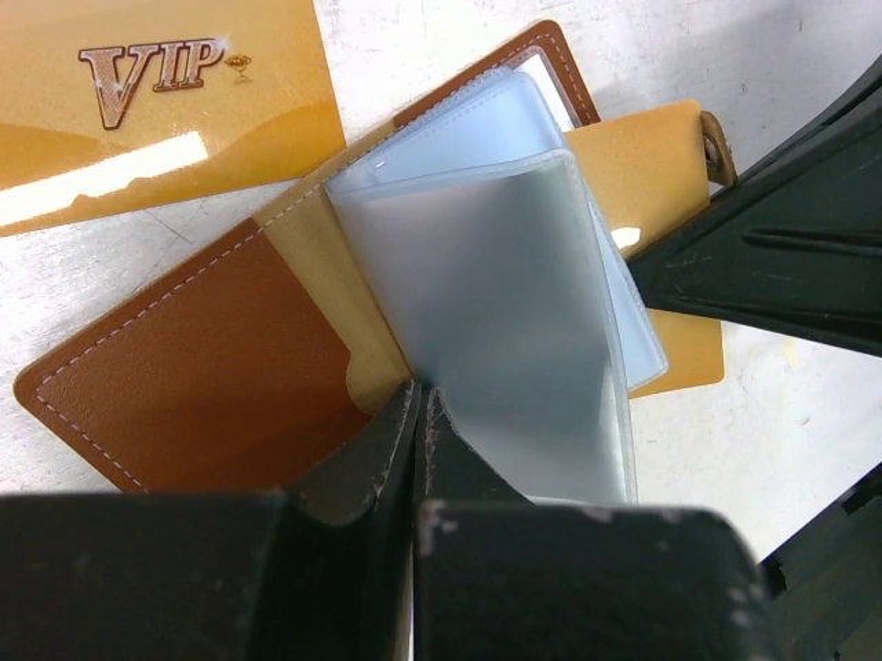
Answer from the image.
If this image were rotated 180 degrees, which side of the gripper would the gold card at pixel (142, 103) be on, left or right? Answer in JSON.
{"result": "right"}
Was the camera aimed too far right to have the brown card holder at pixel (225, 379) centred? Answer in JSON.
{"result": "yes"}
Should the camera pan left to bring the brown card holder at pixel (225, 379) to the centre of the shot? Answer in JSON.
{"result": "yes"}
